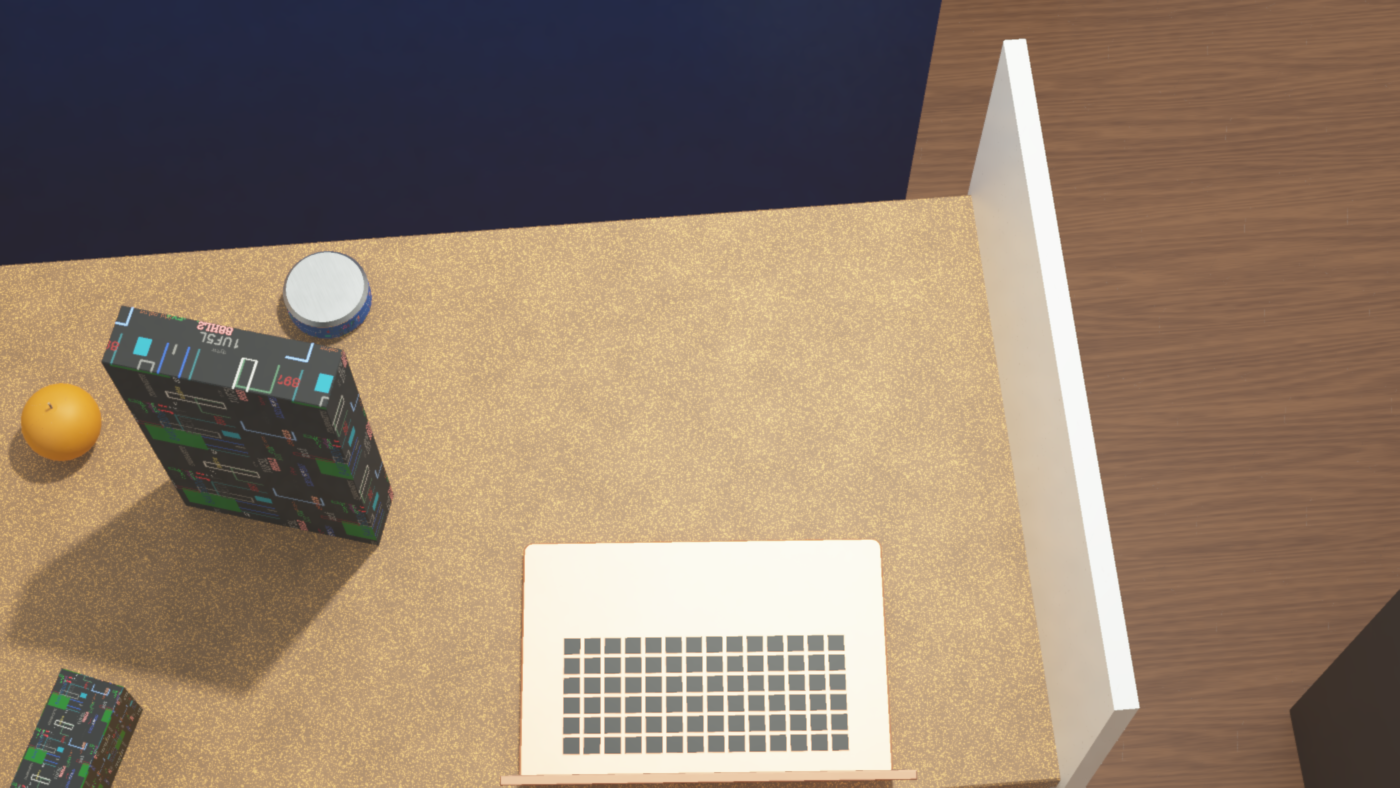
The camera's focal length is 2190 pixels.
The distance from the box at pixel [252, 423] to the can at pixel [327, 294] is 0.33 m.
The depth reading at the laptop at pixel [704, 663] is 2.04 m.
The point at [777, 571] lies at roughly 2.08 m from the camera.
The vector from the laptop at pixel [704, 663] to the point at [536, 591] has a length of 0.17 m.
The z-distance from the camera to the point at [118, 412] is 2.15 m.
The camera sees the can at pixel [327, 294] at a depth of 2.17 m.
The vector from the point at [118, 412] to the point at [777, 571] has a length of 0.67 m.
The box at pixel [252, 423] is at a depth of 1.87 m.
